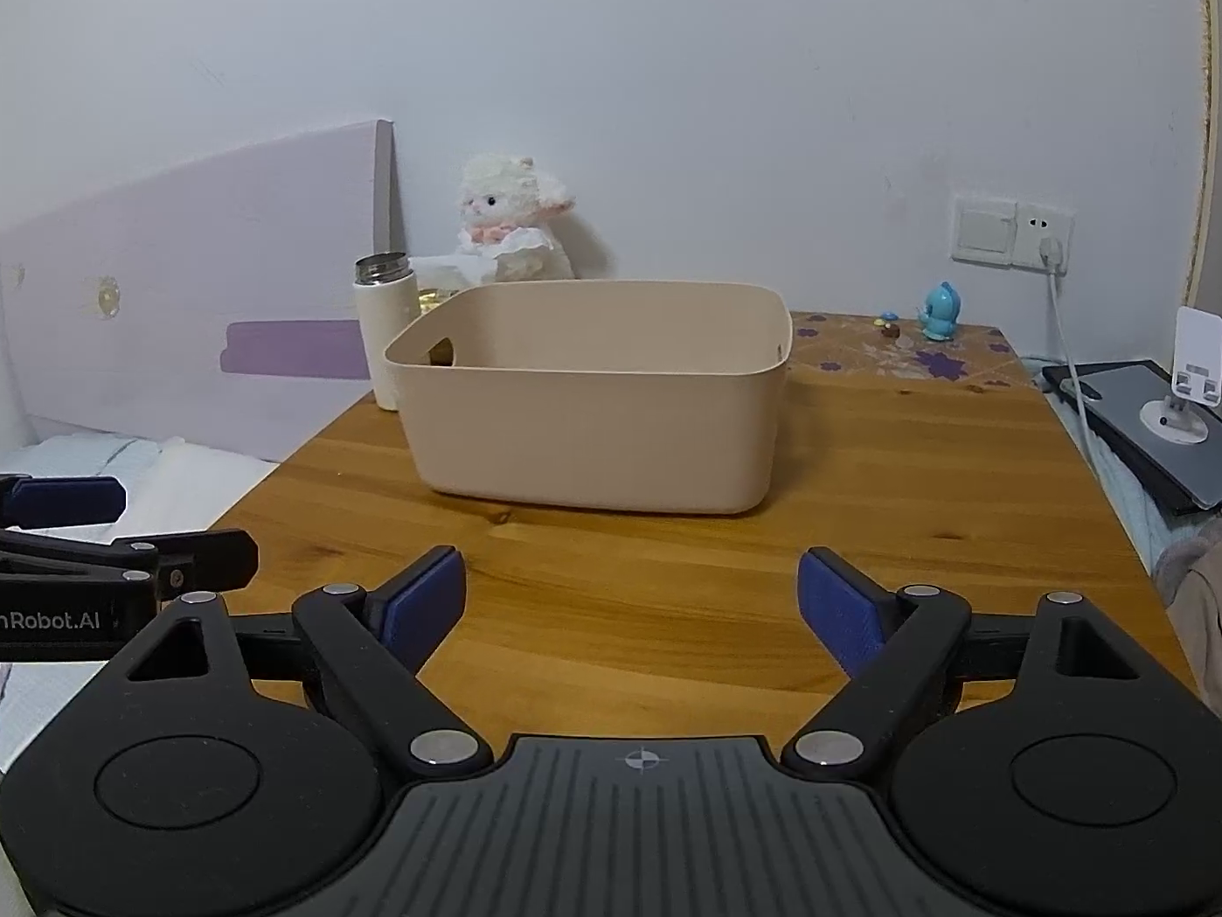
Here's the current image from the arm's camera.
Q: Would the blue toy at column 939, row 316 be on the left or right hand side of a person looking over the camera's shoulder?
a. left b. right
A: b.
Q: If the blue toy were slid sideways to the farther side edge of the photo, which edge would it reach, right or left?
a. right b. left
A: b.
